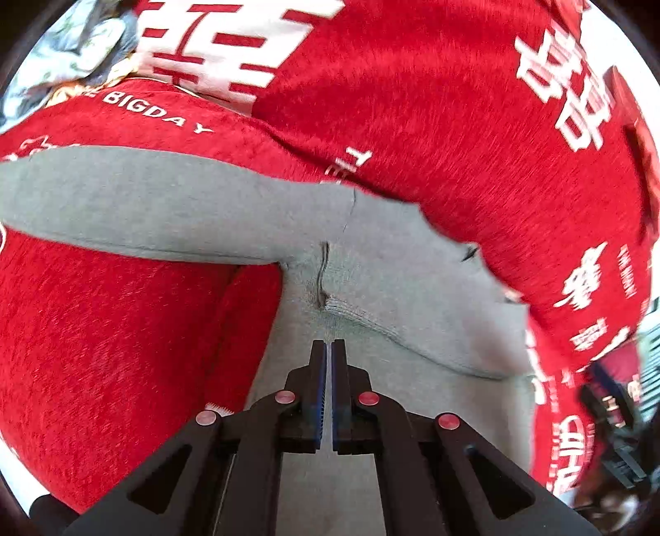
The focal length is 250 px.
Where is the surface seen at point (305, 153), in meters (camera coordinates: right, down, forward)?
(-0.037, -0.186, 0.339)

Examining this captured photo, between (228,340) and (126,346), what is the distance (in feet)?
0.242

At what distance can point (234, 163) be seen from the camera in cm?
25.9

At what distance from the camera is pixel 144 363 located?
0.402 feet

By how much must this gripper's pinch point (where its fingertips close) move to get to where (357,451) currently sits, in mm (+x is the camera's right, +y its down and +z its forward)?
(8, 18, -65)

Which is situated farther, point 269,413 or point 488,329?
point 488,329

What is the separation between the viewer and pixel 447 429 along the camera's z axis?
2.38 inches

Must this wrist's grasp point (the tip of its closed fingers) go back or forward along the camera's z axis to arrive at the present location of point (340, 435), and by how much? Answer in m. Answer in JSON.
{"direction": "back", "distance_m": 0.065}

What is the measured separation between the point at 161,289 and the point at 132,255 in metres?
0.036

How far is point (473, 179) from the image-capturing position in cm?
30.5

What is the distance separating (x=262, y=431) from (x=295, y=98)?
36.6 centimetres

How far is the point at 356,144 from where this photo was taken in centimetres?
32.1

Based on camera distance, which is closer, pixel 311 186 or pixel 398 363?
pixel 398 363

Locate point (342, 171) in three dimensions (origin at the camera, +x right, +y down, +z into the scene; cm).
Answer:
(1.7, -15.9, 34.6)

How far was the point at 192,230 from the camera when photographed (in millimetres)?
175

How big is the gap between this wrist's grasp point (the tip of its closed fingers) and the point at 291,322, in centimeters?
5.3

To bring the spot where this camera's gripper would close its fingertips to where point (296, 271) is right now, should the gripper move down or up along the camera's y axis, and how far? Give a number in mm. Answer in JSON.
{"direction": "up", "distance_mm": 42}

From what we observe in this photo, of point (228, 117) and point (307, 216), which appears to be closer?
point (307, 216)

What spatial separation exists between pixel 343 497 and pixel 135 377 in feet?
0.500

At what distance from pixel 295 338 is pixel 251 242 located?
86 mm

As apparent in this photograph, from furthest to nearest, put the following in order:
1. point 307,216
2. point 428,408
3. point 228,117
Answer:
point 228,117 → point 307,216 → point 428,408

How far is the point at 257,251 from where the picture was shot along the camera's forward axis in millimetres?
196

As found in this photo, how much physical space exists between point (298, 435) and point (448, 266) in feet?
1.099

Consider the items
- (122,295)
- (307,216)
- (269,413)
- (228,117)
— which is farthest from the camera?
(228,117)

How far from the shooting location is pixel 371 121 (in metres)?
0.296

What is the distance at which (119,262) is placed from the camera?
13.6 centimetres

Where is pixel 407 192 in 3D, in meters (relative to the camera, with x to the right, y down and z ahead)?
(0.110, -0.127, 0.343)
